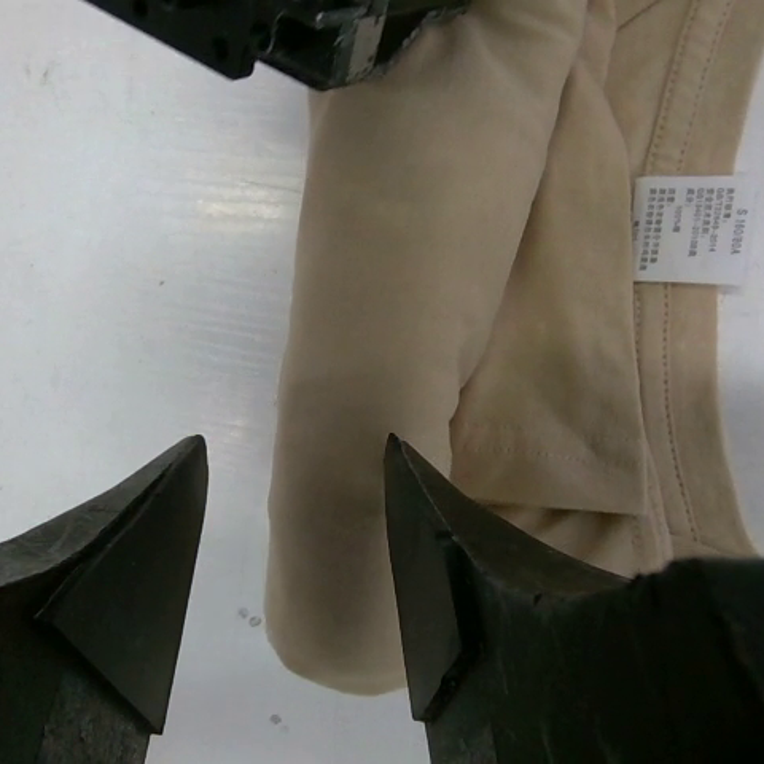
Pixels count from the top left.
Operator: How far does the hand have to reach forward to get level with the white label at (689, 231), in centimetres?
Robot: 7.4 cm.
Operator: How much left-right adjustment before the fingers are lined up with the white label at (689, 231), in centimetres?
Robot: Right by 11.8 cm.
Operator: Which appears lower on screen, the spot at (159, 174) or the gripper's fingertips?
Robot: The gripper's fingertips.
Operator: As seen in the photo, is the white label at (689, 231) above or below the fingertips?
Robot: Above.
